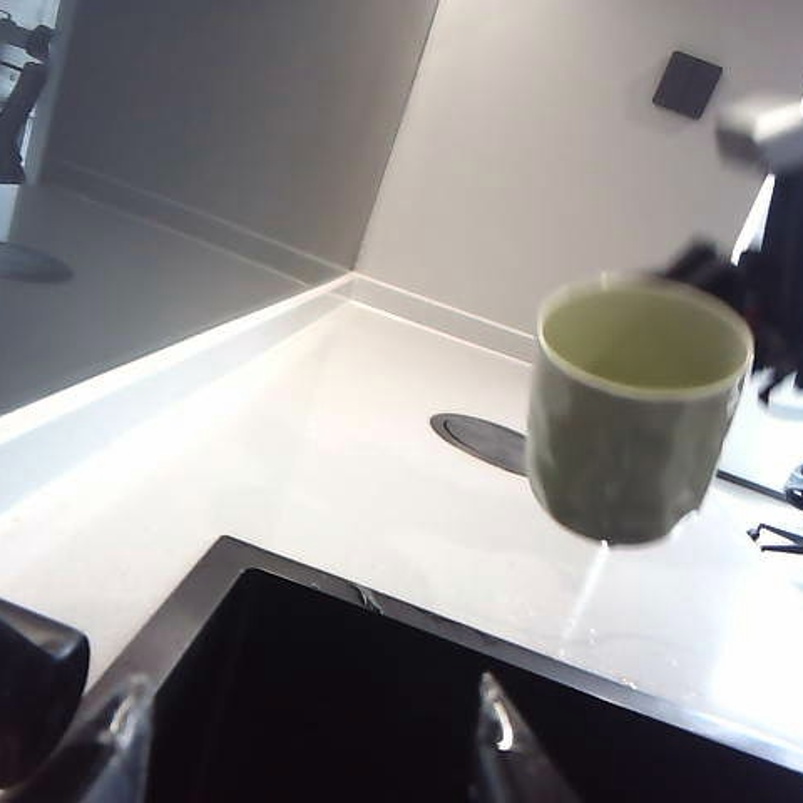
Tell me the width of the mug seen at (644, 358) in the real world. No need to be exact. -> 84 millimetres.
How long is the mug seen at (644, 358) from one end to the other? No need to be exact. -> 130 millimetres.
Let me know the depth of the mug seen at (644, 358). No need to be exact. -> 371 millimetres.
